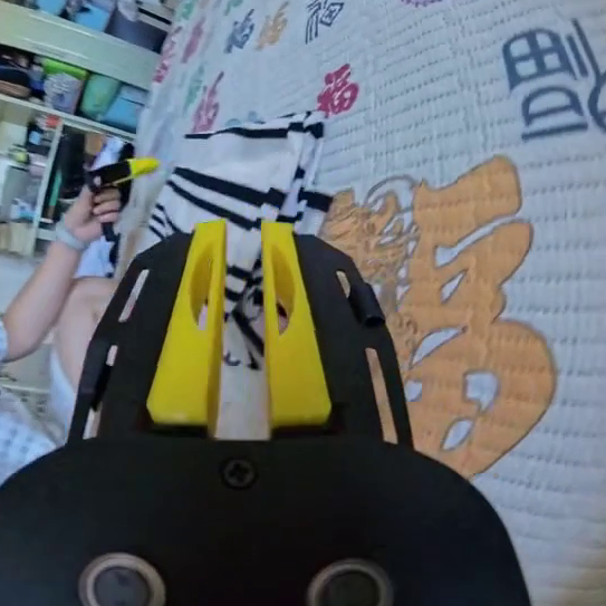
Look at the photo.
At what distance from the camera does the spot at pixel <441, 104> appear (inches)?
Around 5.3 in.
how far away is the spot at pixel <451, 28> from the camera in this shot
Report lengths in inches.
Looks like 4.8 in.
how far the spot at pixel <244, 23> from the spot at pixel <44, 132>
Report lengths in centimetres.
Just about 222.5 cm.
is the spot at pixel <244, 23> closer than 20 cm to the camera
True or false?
False.
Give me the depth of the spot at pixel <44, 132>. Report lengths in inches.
I'd estimate 57.1 in.
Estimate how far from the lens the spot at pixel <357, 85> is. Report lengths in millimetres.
I'd estimate 173 mm.
